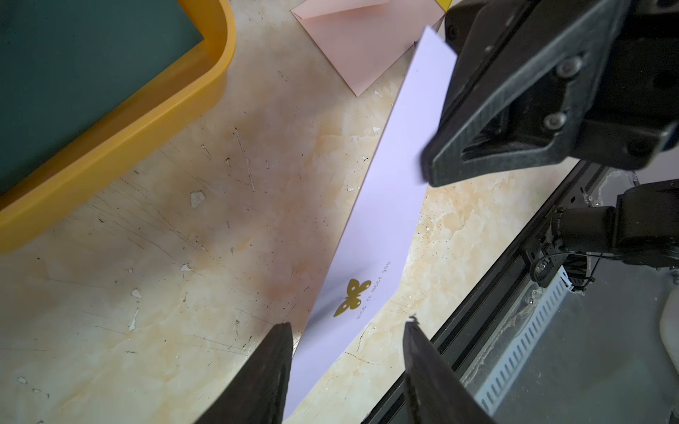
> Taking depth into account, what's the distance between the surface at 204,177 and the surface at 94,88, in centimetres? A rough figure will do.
Close to 9 centimetres.
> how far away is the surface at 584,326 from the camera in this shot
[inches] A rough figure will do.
The surface at 584,326 sits about 15 inches away.
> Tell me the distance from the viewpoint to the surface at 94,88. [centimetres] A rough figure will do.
Depth: 17 centimetres.
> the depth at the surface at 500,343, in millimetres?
It's 317 millimetres away.
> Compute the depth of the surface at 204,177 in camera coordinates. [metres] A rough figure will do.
That's 0.21 metres.
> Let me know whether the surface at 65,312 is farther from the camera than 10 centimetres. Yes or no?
Yes.
